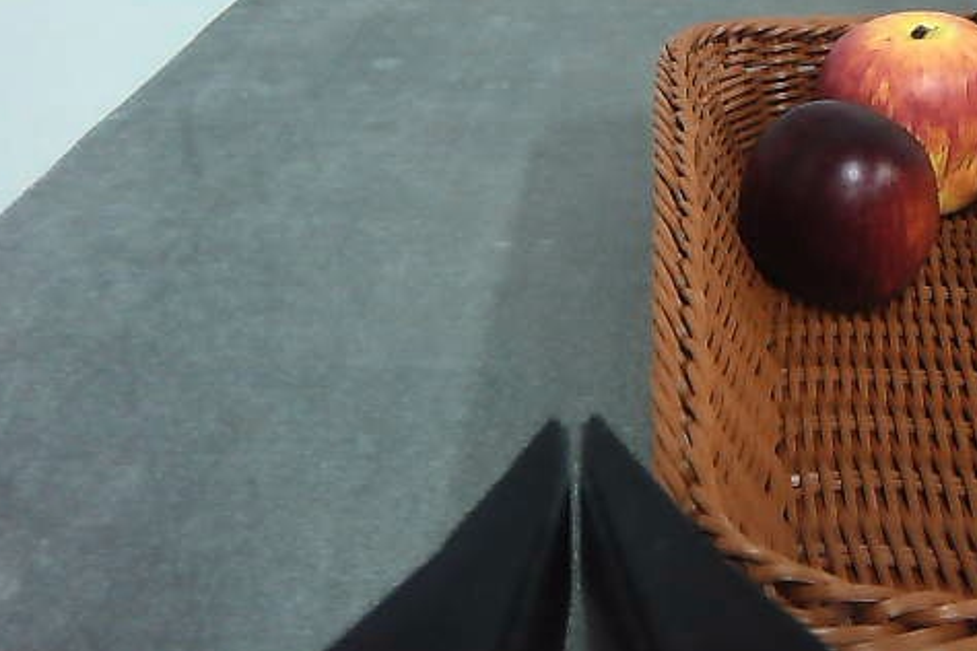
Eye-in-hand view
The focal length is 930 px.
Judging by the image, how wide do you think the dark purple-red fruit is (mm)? 63 mm
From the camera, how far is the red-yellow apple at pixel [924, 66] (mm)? 321 mm
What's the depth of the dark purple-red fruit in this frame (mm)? 286 mm
